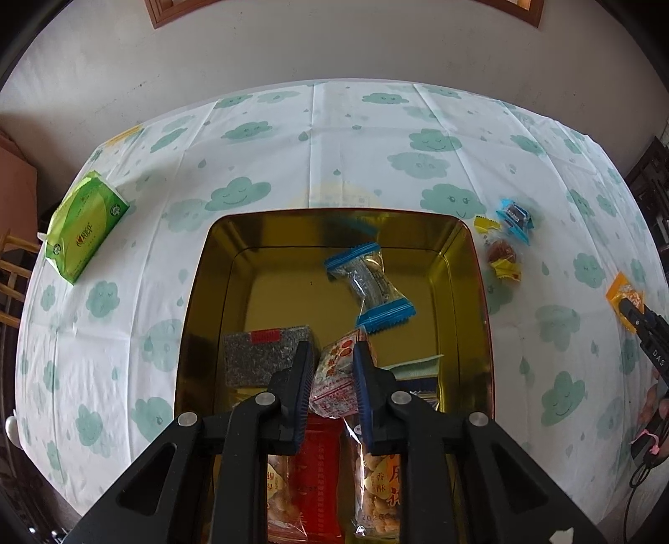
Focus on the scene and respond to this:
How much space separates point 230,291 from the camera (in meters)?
0.186

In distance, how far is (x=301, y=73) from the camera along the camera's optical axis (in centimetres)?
76.7

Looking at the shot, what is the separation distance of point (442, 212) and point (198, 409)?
24.9 centimetres

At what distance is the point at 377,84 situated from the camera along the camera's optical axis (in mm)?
323

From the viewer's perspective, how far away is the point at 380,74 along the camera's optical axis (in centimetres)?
76.9

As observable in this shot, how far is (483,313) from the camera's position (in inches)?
5.04

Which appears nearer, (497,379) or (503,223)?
(497,379)

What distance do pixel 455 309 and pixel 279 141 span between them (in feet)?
0.837

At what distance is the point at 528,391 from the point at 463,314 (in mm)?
95

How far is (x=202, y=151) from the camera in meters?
0.270

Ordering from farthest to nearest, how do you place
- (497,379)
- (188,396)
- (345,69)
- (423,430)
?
(345,69)
(497,379)
(188,396)
(423,430)

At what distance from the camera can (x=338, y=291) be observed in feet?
0.620

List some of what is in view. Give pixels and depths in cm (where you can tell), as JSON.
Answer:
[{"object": "blue-wrapped candy", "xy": [514, 217], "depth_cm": 18.3}, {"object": "gold tin", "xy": [334, 216], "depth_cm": 15.8}, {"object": "red packet", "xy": [317, 473], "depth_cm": 12.6}, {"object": "grey block", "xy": [264, 355], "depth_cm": 14.5}, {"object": "green tissue pack", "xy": [83, 226]}, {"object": "red-and-white snack packet", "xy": [334, 373], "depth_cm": 12.0}]

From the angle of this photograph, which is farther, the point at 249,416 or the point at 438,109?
the point at 438,109

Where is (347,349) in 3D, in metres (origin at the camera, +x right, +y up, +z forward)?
(0.007, -0.033, 0.127)

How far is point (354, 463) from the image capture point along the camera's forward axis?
0.396 ft

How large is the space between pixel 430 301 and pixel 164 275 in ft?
0.762

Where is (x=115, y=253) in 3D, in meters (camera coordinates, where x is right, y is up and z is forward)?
(-0.253, 0.035, 0.219)
